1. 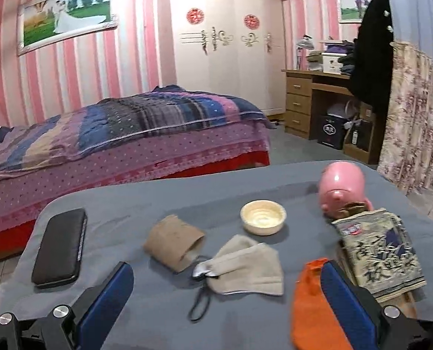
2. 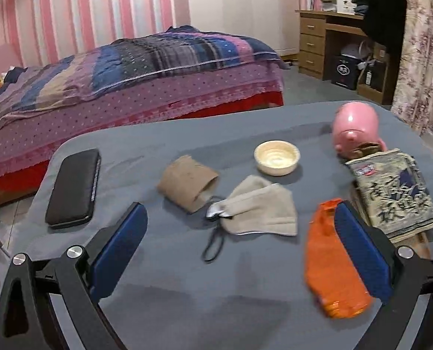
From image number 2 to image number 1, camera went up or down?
up

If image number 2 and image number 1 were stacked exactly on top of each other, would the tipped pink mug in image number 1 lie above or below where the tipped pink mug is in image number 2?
below

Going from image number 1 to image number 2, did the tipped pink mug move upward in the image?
yes

